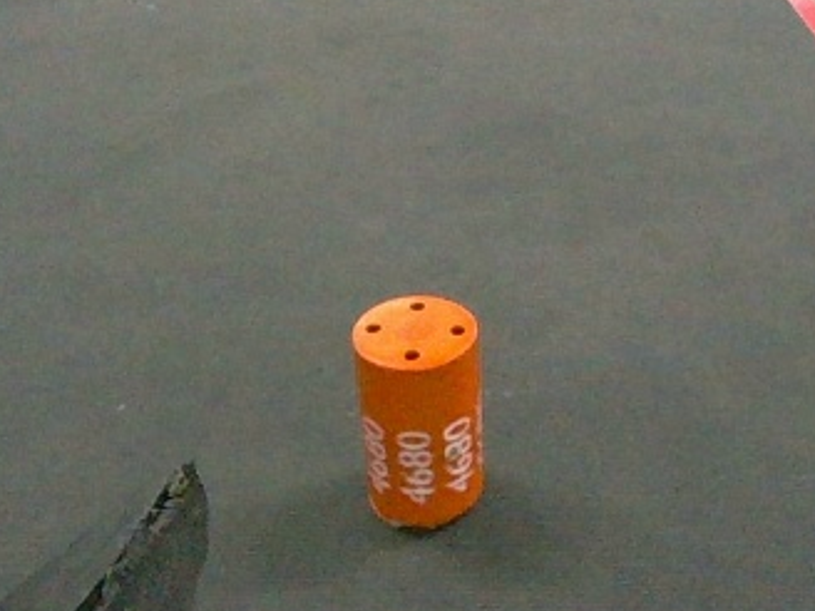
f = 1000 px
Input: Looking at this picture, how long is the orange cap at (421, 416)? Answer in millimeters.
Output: 88 mm
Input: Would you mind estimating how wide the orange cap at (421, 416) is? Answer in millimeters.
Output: 44 mm
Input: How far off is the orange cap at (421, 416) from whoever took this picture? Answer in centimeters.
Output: 34.7 cm
